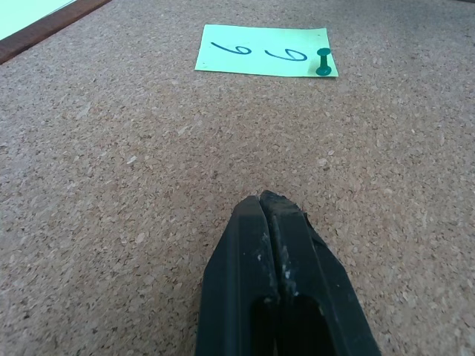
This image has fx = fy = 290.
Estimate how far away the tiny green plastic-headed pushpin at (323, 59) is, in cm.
14.0
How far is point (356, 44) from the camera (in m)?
0.18
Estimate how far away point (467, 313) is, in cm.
8.7
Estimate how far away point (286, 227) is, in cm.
7.5
